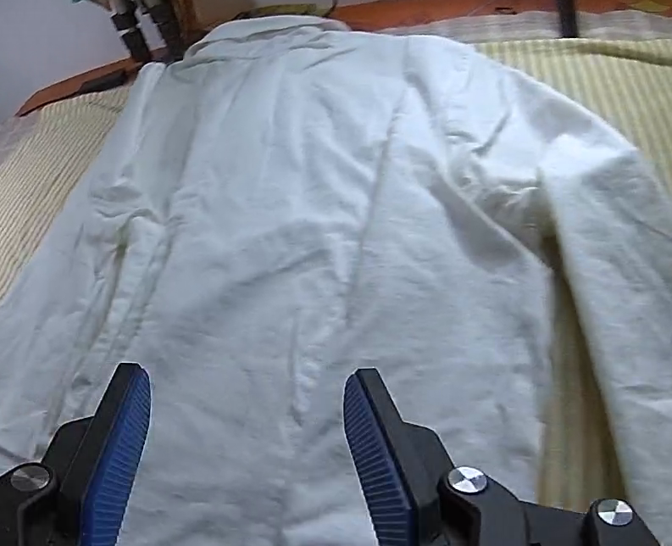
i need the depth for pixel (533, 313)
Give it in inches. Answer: 8.8in.
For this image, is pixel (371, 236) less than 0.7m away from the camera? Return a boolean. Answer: True
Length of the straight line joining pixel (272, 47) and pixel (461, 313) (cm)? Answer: 32.7cm.
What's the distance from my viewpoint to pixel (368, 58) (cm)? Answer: 40.2cm.
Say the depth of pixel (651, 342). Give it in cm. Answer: 18.7cm.
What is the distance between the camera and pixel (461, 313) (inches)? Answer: 9.3in.
